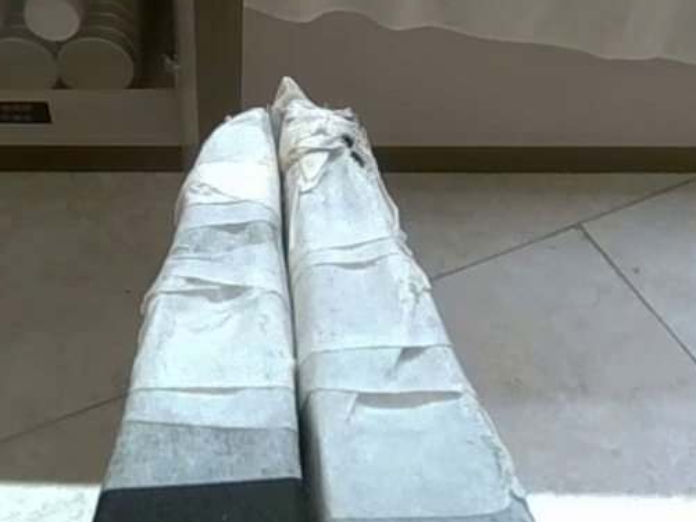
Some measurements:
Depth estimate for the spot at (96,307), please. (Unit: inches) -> 33.0
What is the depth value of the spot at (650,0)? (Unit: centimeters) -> 78.0
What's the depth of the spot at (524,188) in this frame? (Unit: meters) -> 0.977
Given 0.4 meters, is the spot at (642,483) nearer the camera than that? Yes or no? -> No.
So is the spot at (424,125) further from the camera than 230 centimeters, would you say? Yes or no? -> No.
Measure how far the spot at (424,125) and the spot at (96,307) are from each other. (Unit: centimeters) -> 37.0
